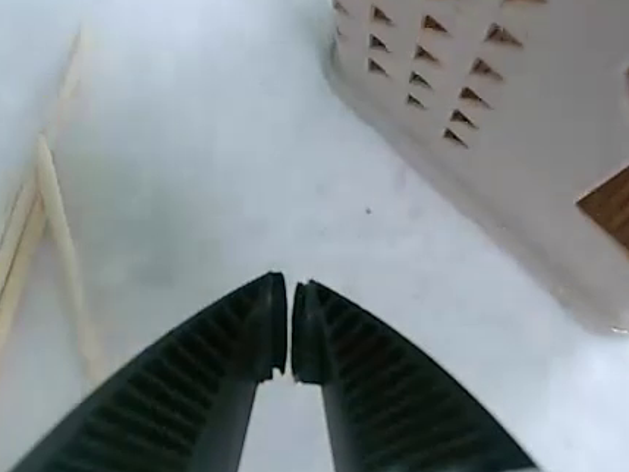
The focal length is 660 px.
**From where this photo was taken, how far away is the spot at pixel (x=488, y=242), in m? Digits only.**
0.224

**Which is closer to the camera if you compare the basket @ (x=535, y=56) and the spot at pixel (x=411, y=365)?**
spot at pixel (x=411, y=365)

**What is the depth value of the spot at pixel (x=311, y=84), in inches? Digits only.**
9.4

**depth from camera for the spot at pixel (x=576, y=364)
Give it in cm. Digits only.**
21.4

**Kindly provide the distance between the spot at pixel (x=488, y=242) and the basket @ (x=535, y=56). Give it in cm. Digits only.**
10.1

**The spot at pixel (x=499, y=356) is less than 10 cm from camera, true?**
no

